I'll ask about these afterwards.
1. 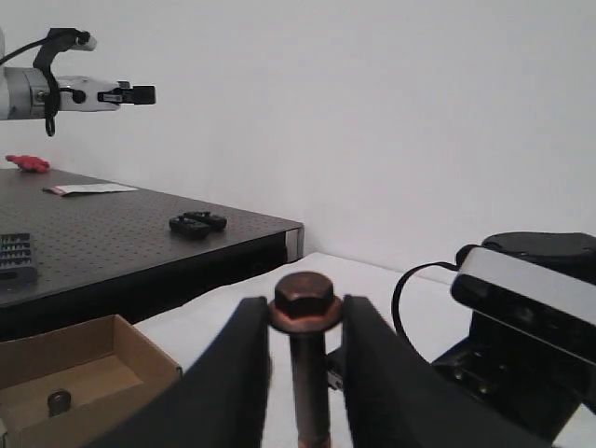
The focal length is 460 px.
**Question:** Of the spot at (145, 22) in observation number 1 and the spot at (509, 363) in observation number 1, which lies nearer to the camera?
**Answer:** the spot at (509, 363) in observation number 1

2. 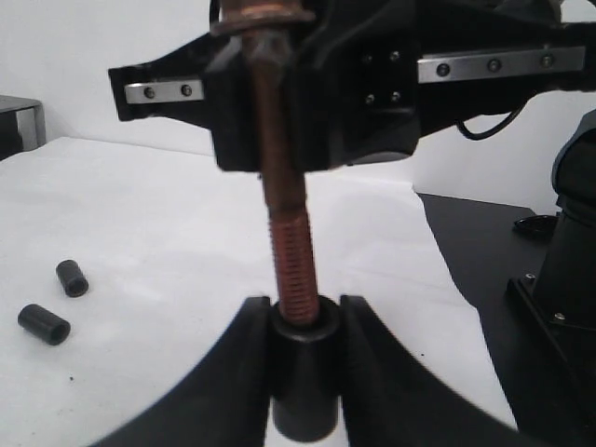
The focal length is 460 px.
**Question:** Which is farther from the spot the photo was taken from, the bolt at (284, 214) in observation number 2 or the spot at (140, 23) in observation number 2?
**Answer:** the spot at (140, 23) in observation number 2

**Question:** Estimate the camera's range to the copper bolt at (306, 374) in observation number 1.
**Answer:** 11.8 cm

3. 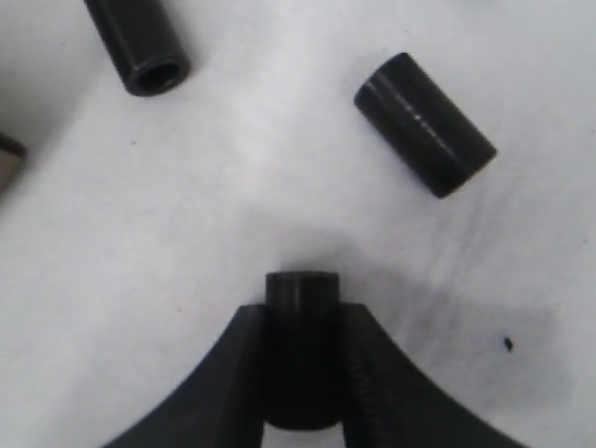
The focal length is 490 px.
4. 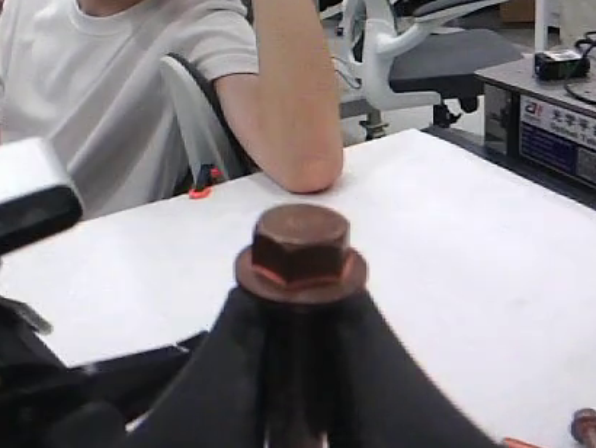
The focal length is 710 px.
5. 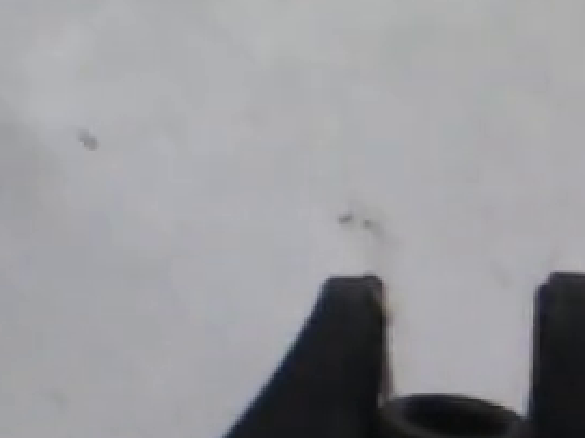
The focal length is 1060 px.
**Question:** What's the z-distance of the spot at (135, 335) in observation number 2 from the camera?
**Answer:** 33.1 cm

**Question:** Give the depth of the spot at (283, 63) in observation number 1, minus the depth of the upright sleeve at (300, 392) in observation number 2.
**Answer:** 89.5 cm

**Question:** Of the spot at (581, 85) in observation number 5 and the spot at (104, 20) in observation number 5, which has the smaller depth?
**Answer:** the spot at (581, 85) in observation number 5

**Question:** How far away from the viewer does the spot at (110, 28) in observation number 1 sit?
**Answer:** 133.6 cm

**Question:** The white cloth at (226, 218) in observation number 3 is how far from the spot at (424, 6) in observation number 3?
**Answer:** 8.5 cm

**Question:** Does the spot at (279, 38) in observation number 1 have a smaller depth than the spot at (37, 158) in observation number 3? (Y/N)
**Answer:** N

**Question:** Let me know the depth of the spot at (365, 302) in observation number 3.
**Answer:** 13.8 cm

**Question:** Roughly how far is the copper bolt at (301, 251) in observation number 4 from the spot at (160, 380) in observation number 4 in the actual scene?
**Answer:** 16.4 cm

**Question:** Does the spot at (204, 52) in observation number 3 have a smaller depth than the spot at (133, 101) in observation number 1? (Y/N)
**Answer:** Y

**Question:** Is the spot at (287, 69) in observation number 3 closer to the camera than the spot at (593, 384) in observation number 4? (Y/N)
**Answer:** Y

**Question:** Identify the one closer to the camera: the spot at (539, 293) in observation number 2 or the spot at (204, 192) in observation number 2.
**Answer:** the spot at (539, 293) in observation number 2

